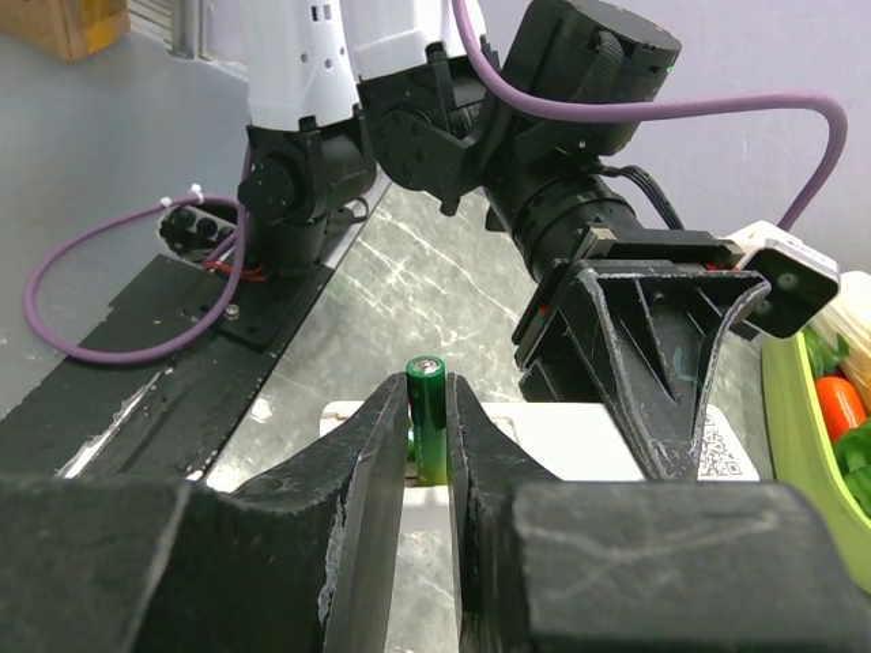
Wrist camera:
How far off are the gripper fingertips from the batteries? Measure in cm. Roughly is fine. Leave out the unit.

1

